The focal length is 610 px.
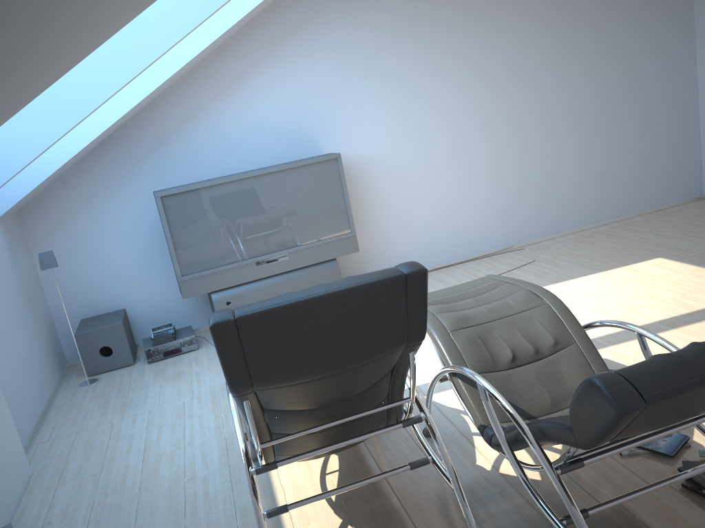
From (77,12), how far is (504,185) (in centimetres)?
542

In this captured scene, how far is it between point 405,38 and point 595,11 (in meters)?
2.17

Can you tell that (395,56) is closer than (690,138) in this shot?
Yes

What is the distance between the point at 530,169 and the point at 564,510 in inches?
183

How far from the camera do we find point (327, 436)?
256 cm

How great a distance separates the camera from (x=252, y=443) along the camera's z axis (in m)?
2.52

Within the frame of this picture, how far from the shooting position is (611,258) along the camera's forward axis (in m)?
5.78

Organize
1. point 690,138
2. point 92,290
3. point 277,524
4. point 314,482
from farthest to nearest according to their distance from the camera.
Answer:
point 690,138, point 92,290, point 314,482, point 277,524

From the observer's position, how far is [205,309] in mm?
5973

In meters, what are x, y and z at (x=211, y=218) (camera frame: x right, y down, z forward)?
(-1.23, -0.39, 5.33)

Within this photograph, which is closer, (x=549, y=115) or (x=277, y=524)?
(x=277, y=524)

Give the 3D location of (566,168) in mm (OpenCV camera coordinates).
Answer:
(2368, -1060, 6741)

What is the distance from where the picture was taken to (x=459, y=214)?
6.50 metres

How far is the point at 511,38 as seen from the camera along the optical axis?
6290 millimetres

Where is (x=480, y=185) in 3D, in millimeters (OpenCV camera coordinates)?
(1360, -839, 6501)

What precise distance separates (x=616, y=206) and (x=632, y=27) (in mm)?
1946

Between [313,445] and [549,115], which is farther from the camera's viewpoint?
[549,115]

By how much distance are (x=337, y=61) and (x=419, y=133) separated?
109 centimetres

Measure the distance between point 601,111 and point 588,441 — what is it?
227 inches

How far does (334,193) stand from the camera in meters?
5.69

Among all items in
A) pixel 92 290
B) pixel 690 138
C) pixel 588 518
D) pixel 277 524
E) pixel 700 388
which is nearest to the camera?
pixel 700 388

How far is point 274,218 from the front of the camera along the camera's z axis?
5.53 meters

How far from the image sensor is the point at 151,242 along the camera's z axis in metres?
5.72
